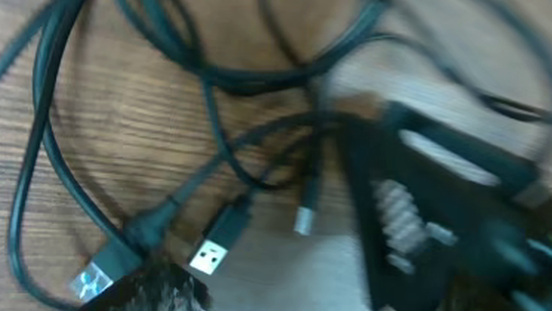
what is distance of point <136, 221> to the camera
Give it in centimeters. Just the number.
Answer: 19.5
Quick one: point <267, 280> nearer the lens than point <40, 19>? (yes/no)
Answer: no
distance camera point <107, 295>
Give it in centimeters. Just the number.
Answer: 7.9
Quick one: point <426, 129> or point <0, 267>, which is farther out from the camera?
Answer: point <426, 129>
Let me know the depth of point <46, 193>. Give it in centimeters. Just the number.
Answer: 17.7
